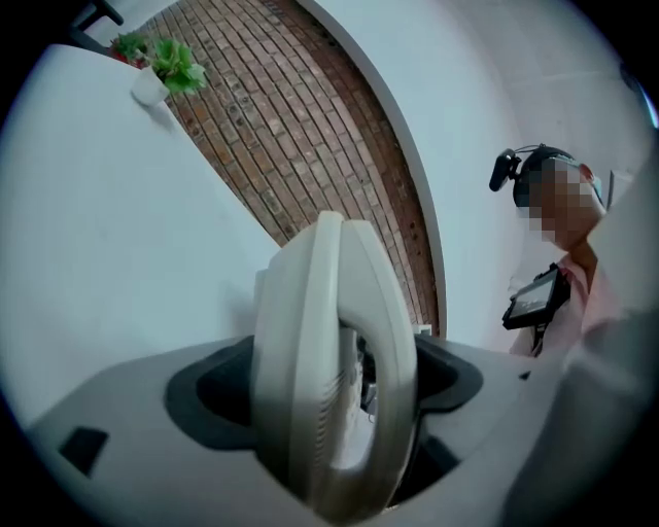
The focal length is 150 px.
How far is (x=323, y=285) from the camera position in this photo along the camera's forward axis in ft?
0.273

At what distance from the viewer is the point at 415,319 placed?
1096 millimetres

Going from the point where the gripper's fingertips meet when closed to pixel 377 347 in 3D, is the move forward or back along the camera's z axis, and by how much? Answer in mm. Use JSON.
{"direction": "back", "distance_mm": 36}

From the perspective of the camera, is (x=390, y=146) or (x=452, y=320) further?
(x=452, y=320)

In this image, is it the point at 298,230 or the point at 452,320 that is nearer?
the point at 298,230

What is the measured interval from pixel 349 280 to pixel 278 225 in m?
0.609

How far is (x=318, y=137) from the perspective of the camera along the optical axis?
54.0 cm

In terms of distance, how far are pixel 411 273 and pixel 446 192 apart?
505mm

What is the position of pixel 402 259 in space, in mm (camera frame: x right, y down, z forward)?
(413, -11, 852)

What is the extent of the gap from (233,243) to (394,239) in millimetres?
757

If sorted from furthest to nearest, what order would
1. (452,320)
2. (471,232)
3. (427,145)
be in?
1. (452,320)
2. (471,232)
3. (427,145)

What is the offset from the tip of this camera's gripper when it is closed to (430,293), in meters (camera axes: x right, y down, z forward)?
(0.746, 0.188, 0.929)

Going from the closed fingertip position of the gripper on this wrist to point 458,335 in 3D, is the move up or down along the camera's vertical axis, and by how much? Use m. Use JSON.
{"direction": "down", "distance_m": 0.682}

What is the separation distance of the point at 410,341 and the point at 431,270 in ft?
3.609

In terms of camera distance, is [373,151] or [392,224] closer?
[373,151]

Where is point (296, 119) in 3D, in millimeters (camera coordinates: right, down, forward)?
(-141, -579, 494)

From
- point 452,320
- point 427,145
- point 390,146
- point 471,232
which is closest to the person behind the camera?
point 427,145

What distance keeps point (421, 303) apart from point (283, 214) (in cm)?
109.8

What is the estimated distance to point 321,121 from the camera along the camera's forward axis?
518 mm

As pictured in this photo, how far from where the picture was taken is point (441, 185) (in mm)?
598

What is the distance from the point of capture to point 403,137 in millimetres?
533

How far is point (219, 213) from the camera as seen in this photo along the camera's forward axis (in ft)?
0.768

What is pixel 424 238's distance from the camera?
84.5 cm

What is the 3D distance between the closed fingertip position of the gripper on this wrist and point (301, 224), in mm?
595

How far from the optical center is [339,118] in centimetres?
52.7

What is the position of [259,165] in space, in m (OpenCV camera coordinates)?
(-0.279, -0.383, 0.525)

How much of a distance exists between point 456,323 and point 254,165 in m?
1.786
